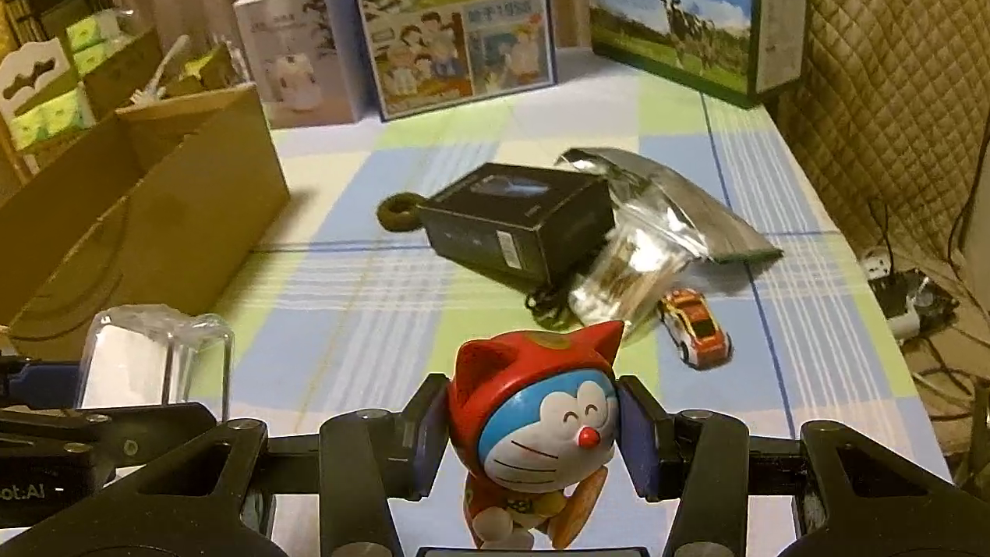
the small red toy at (531, 400) grasp width:
35 mm
the black carton observed depth:
376 mm
the small red toy at (531, 400) camera range:
115 mm
the black carton major axis length:
145 mm
dist the black carton at (526, 225) to the small red toy at (531, 400):
264 mm
